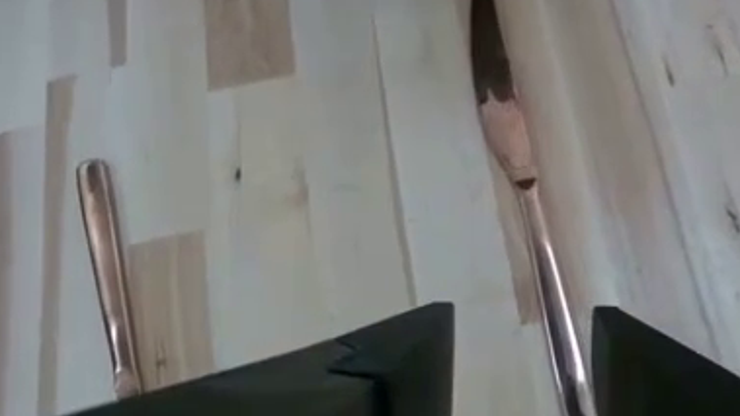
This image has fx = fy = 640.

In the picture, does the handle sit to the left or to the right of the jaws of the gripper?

right

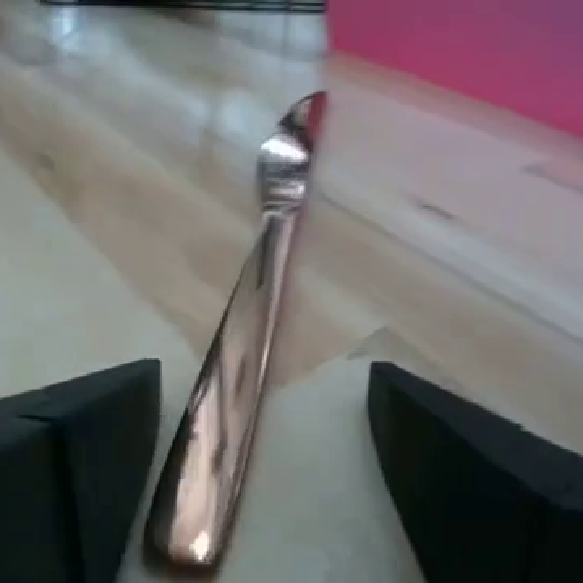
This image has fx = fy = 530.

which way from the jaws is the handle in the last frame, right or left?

left

